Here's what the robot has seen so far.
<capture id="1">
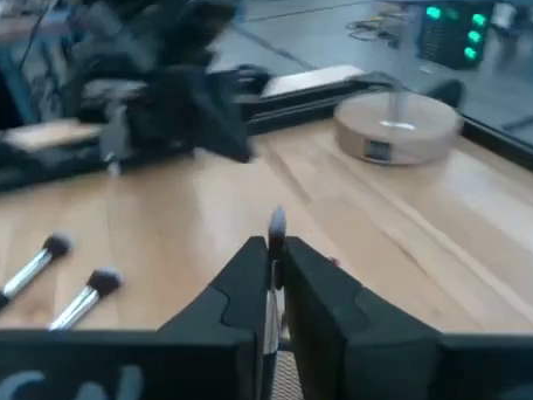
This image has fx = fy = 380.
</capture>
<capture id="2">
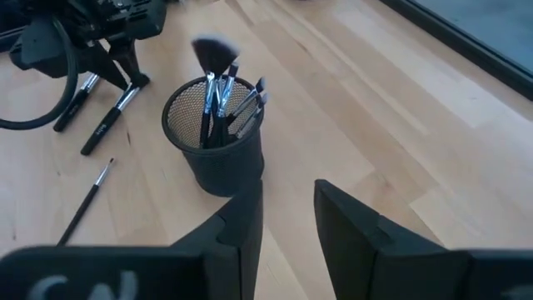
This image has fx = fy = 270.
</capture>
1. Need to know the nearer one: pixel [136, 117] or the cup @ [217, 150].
The cup @ [217, 150].
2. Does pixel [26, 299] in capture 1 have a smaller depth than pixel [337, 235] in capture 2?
Nope.
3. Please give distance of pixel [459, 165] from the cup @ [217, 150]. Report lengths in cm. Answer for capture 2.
Approx. 28.3 cm.
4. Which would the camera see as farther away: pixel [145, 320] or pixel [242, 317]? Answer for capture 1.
Pixel [145, 320].
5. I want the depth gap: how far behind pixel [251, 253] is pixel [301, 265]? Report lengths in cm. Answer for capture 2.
Approx. 19.1 cm.
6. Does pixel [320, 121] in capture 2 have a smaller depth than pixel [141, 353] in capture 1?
Nope.
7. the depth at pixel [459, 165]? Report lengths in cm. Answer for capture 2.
Approx. 31.6 cm.
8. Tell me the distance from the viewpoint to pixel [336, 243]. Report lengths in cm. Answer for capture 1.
Approx. 36.9 cm.
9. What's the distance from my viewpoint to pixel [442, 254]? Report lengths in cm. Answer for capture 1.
Approx. 35.3 cm.
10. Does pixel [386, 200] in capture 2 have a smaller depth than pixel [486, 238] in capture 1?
Yep.
